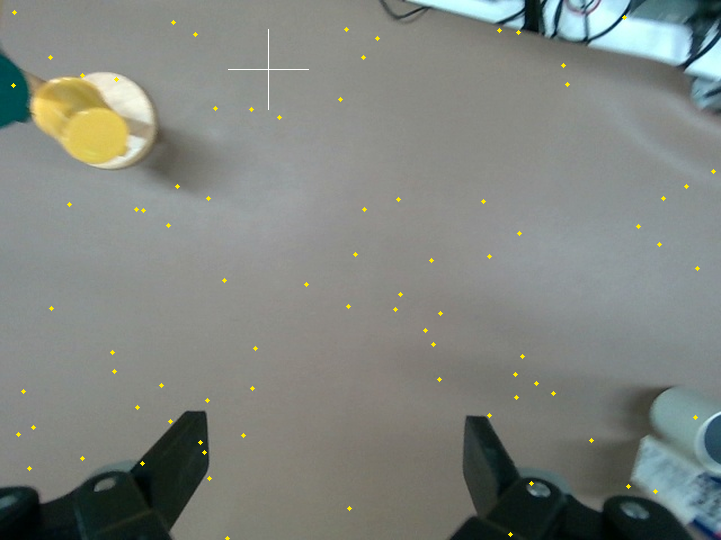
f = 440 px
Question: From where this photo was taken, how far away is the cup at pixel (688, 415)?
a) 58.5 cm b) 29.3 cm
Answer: a)

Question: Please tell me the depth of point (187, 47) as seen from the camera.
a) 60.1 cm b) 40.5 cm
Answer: a)

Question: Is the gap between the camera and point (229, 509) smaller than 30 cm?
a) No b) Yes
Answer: a)

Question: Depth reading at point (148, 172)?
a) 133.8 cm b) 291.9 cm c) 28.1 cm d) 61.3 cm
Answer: d)

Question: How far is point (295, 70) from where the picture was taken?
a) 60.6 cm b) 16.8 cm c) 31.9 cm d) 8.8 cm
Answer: a)

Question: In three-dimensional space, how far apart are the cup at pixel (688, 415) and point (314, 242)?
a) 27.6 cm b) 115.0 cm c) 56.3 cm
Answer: c)

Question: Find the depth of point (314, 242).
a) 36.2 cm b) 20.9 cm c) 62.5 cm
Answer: c)

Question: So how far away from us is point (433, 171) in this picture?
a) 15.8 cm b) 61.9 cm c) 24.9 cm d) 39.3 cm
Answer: b)

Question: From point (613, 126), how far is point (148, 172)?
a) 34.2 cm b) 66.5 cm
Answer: b)

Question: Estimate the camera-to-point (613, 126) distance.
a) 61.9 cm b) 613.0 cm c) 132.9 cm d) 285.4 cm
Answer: a)

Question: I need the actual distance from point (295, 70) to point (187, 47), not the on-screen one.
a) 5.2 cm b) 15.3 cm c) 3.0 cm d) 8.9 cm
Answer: b)

